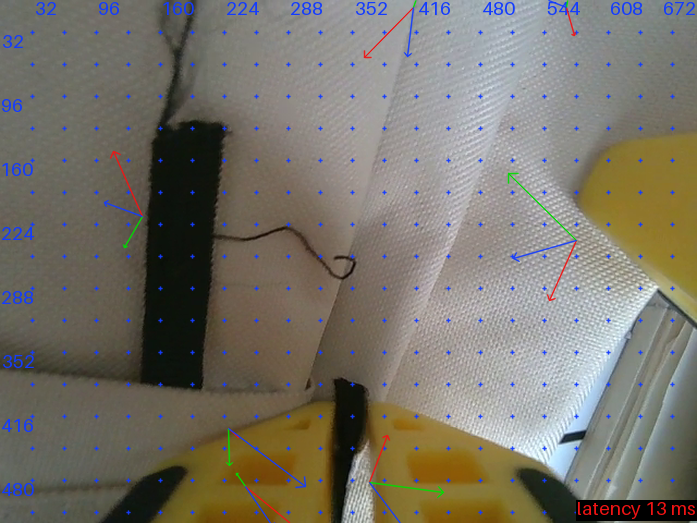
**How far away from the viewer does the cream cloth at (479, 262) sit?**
Around 89mm

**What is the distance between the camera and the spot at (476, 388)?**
Around 95mm

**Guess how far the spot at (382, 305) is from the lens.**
Around 84mm

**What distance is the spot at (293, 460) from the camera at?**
Around 68mm

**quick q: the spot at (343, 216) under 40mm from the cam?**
No

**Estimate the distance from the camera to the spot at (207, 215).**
Around 70mm

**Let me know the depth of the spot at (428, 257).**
Around 83mm

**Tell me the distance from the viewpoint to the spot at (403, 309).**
Around 85mm

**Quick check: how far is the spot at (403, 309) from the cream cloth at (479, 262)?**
Around 19mm

